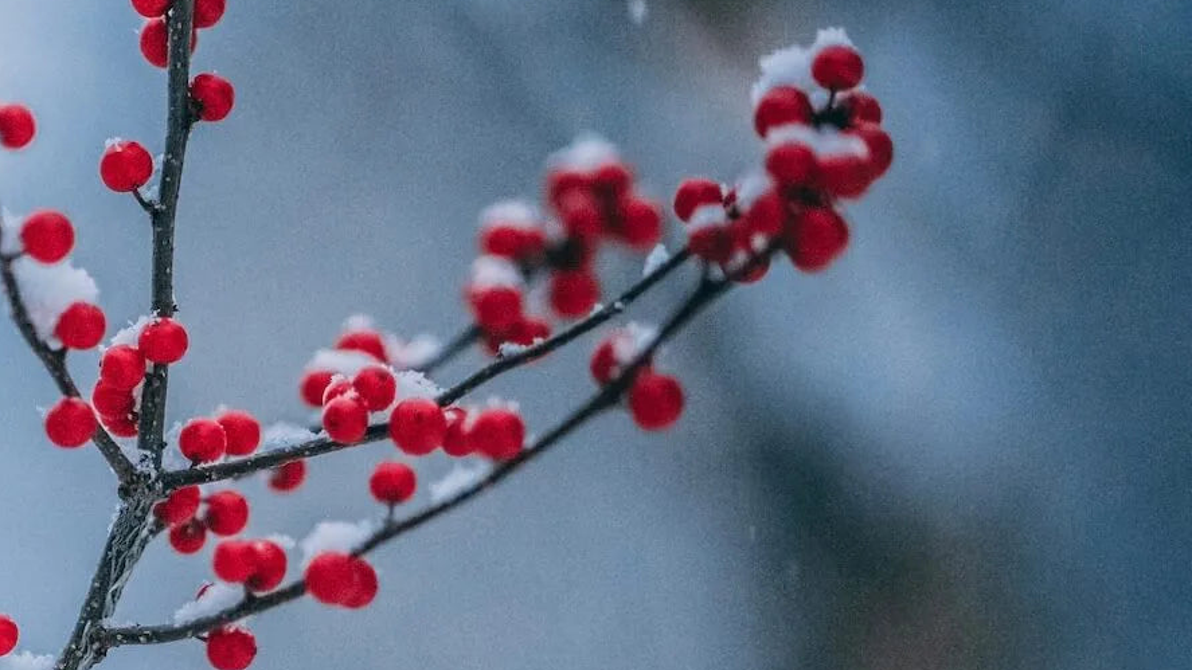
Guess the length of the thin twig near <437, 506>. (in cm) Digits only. 10.6
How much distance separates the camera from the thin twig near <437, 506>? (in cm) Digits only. 23.8
